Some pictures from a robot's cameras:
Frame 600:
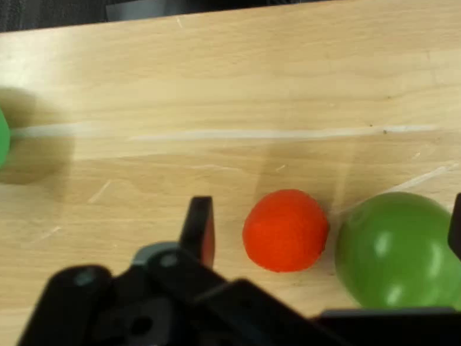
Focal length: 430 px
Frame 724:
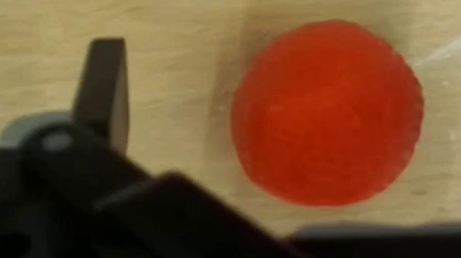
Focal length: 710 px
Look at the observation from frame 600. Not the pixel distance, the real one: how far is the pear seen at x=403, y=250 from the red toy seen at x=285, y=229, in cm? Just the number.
5.6
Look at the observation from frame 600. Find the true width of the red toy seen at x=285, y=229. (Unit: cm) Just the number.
4.4
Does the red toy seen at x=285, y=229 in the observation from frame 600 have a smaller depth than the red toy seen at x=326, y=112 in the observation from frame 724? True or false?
False.
